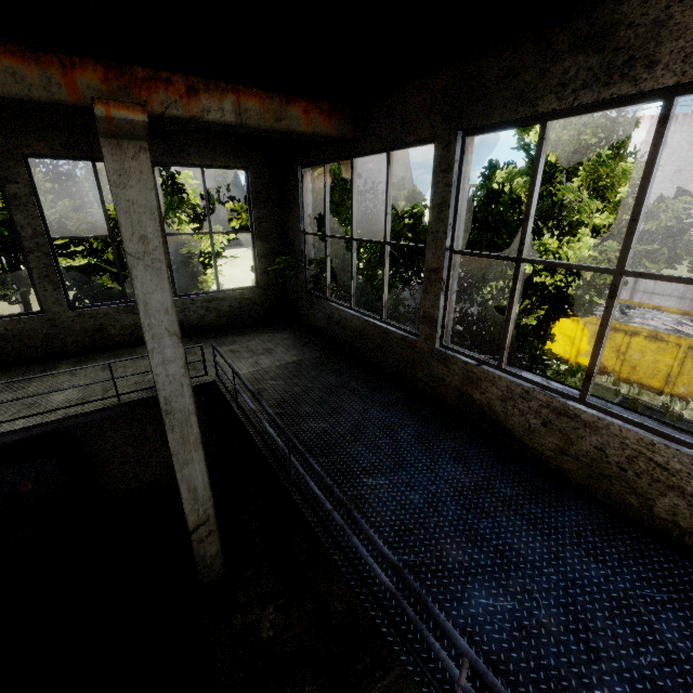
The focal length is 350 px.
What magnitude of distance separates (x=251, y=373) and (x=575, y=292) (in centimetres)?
795

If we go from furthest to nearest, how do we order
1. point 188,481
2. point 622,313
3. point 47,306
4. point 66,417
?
point 622,313 → point 47,306 → point 188,481 → point 66,417

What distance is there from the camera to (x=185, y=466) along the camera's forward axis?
560cm

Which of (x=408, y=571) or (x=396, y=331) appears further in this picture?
(x=396, y=331)

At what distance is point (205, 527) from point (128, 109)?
625cm

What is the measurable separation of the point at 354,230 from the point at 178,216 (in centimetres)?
761

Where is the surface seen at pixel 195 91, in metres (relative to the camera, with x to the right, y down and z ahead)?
(-1.81, -3.06, 4.16)

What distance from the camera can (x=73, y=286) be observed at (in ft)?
43.8

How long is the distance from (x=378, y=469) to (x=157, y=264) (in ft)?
12.4

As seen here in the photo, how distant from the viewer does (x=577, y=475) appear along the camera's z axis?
3.58m

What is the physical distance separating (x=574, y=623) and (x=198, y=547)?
19.5 feet

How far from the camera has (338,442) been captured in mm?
4375

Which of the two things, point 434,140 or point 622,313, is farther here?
point 622,313

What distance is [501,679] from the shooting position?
7.14 ft

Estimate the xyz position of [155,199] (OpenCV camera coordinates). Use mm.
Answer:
(-2357, -1810, 4273)

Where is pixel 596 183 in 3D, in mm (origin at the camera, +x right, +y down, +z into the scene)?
(6770, -4420, 9398)

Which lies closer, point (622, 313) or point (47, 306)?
point (47, 306)

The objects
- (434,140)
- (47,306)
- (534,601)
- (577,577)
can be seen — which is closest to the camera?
(534,601)

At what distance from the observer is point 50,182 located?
11461 mm

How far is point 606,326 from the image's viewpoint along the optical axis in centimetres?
315

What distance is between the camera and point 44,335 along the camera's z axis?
646cm

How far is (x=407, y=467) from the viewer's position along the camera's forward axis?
156 inches

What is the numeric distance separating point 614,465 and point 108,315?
27.3ft
